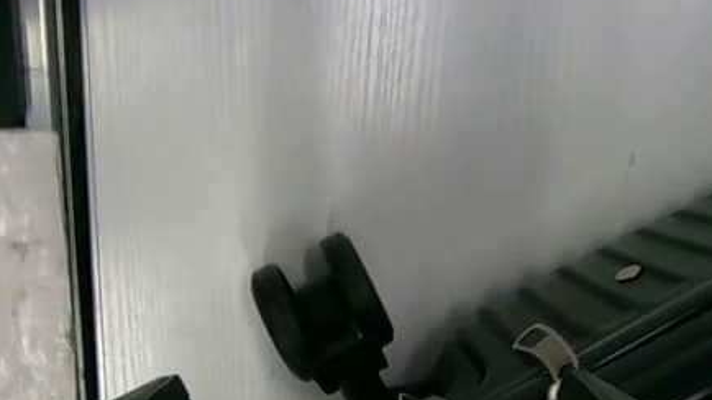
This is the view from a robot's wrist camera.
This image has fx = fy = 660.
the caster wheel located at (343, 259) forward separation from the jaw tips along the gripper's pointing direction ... 10 centimetres
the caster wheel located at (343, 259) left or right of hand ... left
